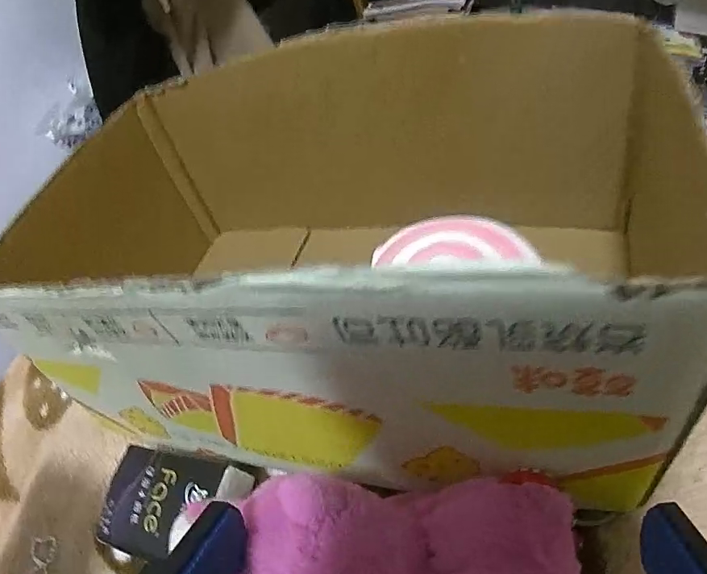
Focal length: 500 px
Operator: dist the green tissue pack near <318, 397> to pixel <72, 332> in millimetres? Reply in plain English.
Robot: I don't see any green tissue pack in this image.
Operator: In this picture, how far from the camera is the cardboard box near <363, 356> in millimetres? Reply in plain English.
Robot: I'd say 100 mm.
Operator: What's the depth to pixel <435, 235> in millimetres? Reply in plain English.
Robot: About 164 mm.
